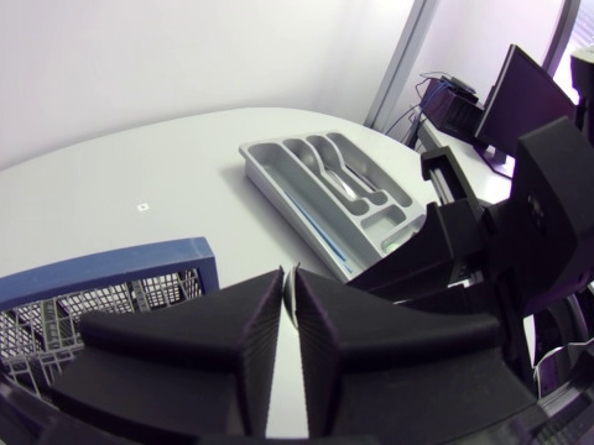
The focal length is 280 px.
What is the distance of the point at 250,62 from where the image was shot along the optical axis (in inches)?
26.11

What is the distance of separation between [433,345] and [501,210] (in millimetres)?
97

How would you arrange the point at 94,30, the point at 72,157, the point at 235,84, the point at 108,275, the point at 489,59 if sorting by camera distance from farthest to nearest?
the point at 489,59 → the point at 235,84 → the point at 72,157 → the point at 94,30 → the point at 108,275

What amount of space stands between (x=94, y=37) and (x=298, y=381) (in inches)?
26.56

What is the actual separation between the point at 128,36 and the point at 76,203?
350mm

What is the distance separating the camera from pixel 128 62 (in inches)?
17.37

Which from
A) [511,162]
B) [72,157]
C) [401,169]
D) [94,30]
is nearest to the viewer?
[94,30]

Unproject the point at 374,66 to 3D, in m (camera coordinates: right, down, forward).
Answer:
(0.337, -0.661, 1.031)

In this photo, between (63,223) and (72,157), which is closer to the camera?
(63,223)

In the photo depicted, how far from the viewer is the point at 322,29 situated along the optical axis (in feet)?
2.374

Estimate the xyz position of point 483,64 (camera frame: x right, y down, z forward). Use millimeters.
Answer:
(1474, -1187, 1570)

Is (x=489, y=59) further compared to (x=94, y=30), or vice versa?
(x=489, y=59)

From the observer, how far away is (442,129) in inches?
44.53

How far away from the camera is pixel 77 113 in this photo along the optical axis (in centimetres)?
42.9

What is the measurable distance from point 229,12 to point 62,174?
518 mm

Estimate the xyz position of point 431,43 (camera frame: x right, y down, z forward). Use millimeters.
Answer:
(698, -892, 1096)

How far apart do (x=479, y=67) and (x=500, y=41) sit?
1.400ft

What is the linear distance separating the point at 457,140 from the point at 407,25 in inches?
27.22

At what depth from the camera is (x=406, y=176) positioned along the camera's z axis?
0.722 metres

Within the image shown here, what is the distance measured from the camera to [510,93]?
0.799 metres

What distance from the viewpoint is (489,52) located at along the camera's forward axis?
1.495 metres

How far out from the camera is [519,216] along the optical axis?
0.090 metres

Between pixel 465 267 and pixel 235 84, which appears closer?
pixel 465 267
